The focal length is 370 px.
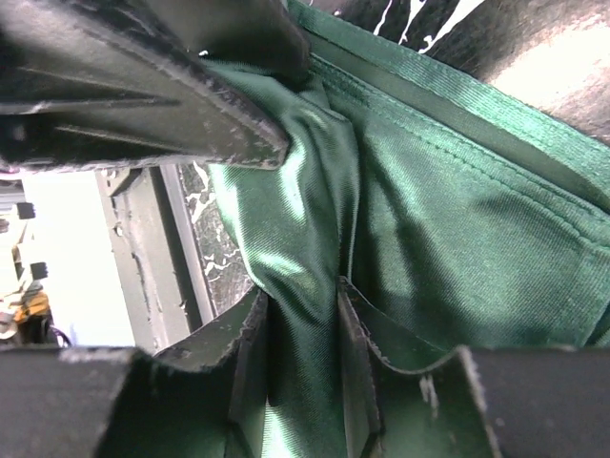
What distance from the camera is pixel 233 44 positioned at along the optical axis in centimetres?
12.7

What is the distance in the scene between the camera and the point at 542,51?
0.09 metres

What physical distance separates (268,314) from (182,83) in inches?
2.64

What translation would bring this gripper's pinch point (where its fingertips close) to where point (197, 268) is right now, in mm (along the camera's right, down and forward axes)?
(-72, 4, 98)

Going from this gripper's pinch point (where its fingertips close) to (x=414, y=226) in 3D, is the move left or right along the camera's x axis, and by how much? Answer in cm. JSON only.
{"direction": "right", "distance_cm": 3.8}

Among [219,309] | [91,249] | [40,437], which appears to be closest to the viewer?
[40,437]

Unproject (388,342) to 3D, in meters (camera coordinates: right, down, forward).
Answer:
(0.017, 0.023, 0.080)

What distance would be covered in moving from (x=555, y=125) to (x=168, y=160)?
108mm

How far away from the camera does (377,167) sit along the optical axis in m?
0.13

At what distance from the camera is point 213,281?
0.765 ft

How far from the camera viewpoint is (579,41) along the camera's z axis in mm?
88

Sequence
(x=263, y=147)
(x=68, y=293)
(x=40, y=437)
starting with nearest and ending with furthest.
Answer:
(x=40, y=437) → (x=263, y=147) → (x=68, y=293)

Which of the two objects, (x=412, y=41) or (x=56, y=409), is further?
(x=412, y=41)

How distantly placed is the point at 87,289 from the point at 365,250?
1.440 ft

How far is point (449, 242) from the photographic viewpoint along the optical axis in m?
0.12

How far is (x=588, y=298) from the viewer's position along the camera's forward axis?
94 mm

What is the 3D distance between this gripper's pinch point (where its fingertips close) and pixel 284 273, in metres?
0.03

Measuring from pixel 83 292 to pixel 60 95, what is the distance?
463mm

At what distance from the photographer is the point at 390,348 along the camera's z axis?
0.07 metres

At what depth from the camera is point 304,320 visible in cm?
11.8

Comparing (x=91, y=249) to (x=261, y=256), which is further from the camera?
(x=91, y=249)

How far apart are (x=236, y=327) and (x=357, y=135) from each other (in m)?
0.08

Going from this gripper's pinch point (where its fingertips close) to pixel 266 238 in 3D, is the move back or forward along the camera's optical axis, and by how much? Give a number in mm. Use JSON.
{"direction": "back", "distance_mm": 31}

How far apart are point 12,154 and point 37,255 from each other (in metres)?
0.68

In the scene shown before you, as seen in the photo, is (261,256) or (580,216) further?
(261,256)

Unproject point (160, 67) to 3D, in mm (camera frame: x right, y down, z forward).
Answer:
(-34, -38, 86)

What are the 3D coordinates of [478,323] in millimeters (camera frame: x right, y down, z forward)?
(53, 28, 116)
